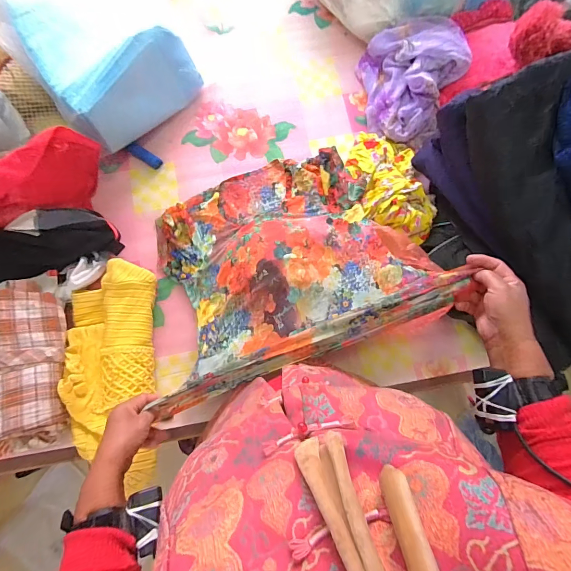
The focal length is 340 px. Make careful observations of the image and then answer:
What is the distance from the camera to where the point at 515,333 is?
1.410ft

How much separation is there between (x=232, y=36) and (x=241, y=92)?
0.560ft

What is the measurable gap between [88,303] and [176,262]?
0.196m

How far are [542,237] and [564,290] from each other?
0.316 feet

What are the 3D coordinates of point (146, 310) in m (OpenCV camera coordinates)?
(-0.288, 0.052, 0.704)

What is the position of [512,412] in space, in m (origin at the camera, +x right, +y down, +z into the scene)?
(0.264, 0.148, 0.393)

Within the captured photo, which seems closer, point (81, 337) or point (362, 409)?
point (362, 409)

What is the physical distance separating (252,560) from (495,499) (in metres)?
0.156

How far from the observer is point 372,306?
0.504 meters

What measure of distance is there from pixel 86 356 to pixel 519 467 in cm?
73.3

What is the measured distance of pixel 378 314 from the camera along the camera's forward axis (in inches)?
19.83

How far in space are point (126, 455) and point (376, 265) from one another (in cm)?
49.5

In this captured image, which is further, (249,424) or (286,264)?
(286,264)

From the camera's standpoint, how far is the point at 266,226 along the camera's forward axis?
711 mm

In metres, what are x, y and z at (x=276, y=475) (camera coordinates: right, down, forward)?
(-0.007, 0.148, 0.264)

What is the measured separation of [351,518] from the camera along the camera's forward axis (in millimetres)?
202

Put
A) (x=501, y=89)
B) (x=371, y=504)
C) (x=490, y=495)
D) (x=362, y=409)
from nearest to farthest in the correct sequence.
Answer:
(x=490, y=495), (x=371, y=504), (x=362, y=409), (x=501, y=89)

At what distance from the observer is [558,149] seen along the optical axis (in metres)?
0.523

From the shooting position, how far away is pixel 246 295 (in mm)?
671

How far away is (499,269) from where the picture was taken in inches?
18.77

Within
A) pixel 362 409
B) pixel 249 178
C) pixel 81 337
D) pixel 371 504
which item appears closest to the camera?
pixel 371 504

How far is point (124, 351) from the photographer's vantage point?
664mm

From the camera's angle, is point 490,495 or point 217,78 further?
point 217,78
